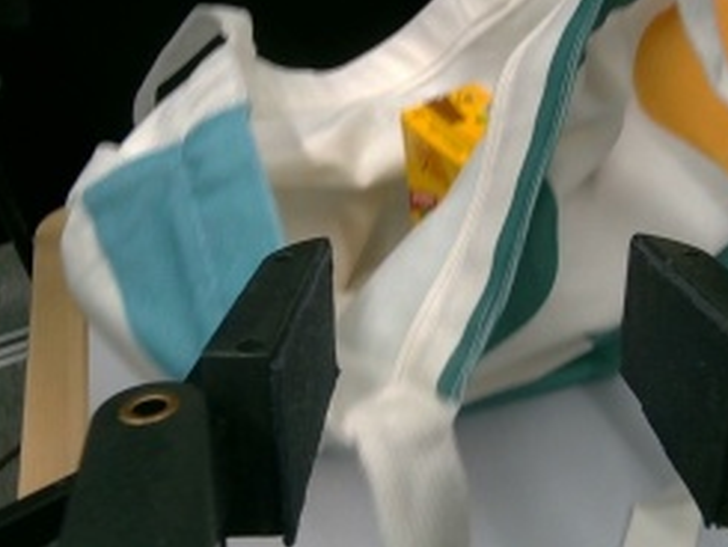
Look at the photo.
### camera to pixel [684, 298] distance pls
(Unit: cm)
8.0 cm.

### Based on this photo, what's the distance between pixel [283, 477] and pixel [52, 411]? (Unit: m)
0.309 m.

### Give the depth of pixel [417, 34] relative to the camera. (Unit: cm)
36.2 cm.

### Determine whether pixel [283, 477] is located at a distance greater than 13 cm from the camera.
No.

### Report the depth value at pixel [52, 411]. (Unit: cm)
34.4 cm.

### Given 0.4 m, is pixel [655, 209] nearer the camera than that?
Yes.

